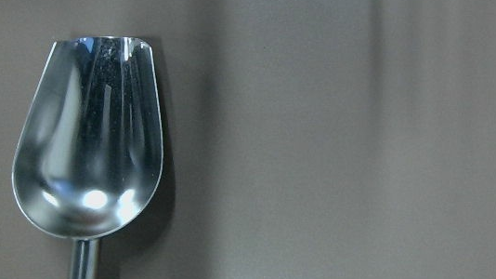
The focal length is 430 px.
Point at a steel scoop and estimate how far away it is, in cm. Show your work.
Position in the image: (90, 146)
Opposite edges: (14, 193), (156, 193)
Apparent size = 156 - 14 = 142 px
Real size ≈ 9.0 cm
Depth = focal length * real size / apparent size = 430 * 9.0 / 142 = 27.3 cm
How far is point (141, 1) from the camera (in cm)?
33.0
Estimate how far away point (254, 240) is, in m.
0.32
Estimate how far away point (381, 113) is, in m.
0.33
